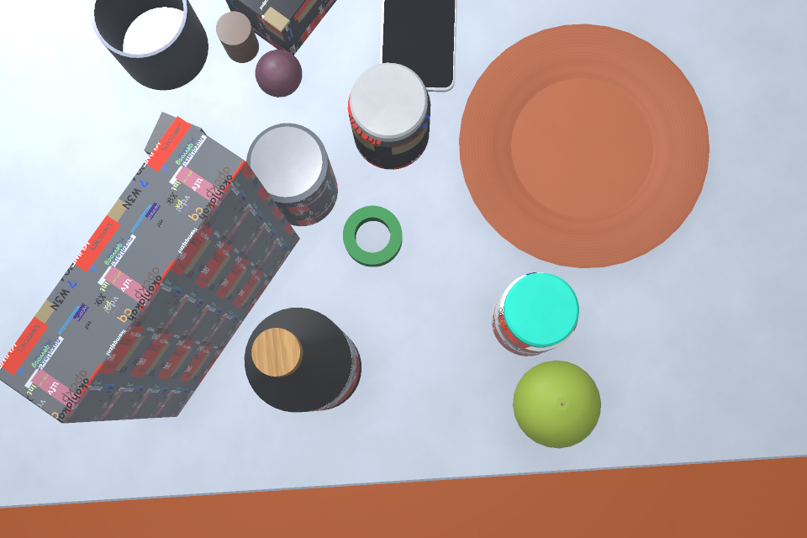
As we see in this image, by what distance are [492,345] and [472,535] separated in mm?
746

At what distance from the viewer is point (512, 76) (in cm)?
97.1

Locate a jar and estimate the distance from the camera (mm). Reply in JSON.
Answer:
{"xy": [535, 314], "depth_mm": 836}

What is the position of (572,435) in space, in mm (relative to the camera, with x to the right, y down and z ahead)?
(141, 139, 883)

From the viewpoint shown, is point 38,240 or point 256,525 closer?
point 38,240

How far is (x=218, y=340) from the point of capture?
0.908m

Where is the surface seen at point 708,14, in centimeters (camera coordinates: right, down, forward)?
(28.5, -23.8, 98.9)

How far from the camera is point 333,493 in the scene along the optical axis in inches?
64.02

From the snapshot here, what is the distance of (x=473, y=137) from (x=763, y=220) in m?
0.275

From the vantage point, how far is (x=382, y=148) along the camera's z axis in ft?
2.914

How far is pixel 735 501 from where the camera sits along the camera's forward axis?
1618 mm

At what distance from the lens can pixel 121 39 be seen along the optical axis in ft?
3.216

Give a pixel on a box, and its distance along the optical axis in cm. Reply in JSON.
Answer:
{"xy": [154, 288], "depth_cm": 64.6}

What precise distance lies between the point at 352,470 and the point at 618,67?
17.29 inches

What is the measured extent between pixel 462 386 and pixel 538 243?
0.476 feet

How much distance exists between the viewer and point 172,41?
893 millimetres

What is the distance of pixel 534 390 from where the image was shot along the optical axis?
885 millimetres

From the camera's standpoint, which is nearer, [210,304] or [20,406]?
[210,304]

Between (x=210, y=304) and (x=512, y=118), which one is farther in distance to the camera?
(x=512, y=118)
